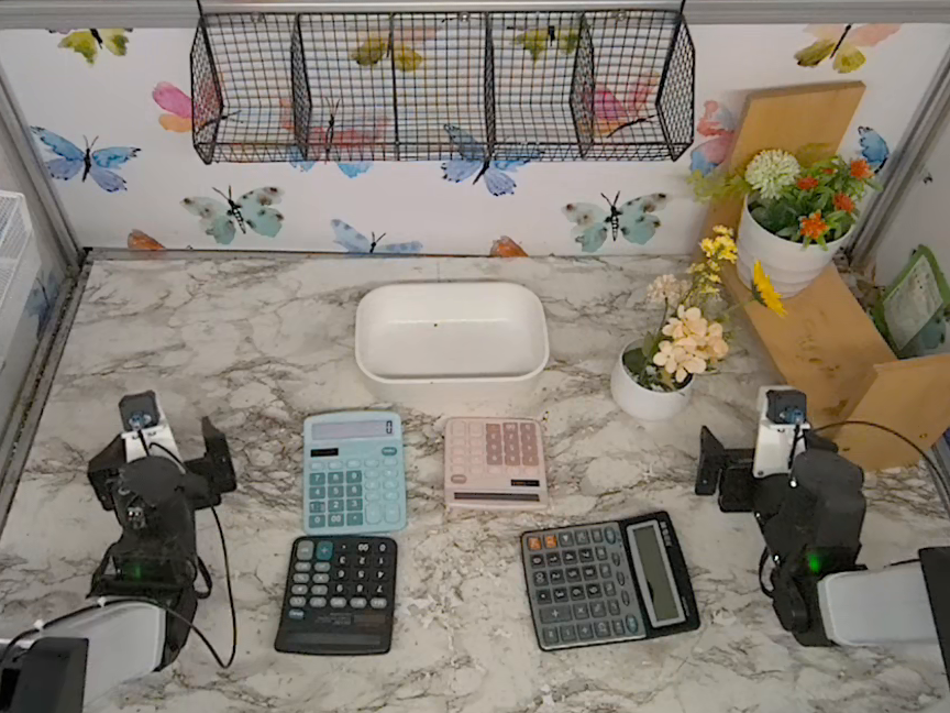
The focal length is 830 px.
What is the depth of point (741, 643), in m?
0.876
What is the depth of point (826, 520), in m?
0.707
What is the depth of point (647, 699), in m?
0.840
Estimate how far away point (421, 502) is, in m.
0.979
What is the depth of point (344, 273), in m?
1.229
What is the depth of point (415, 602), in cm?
90.5
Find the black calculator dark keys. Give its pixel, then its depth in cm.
(335, 594), 88.4 cm
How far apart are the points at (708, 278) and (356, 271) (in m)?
0.514
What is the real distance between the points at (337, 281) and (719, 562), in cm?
63.3
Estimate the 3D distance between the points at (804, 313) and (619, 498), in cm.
35.4
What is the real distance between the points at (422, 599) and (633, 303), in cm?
52.7
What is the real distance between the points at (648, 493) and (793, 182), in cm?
41.5
